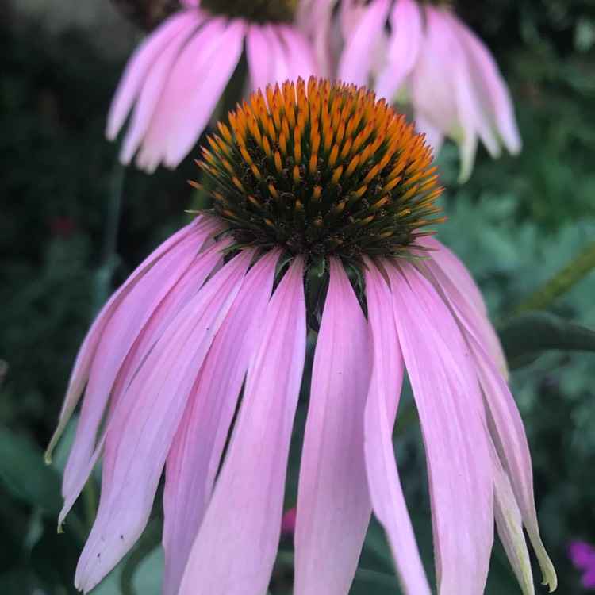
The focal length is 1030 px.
Does the spiny seed cone at 322,173 lie beyond 7 centimetres of the camera?
=> yes
How far does the camera sit from the drooping pink petal at 129,355, in centimetres? Roughly is fine. Write numbers in words.
=> thirteen centimetres
Find the depth of the surface at 447,442. In centimetres, please. Roughly is fine. Write numbers in words.
=> twelve centimetres
Quick one: depth of the surface at 348,200, in centimetres? Roughly is fine. Write numbers in words.
=> fourteen centimetres
How far does the camera sit from the surface at 186,259, in centimetres? Roughly is fine. Write numbers in words.
=> fourteen centimetres
What depth does the camera see the surface at 281,312 at, in centimetres? Roughly is fine. Write numbers in words.
=> thirteen centimetres
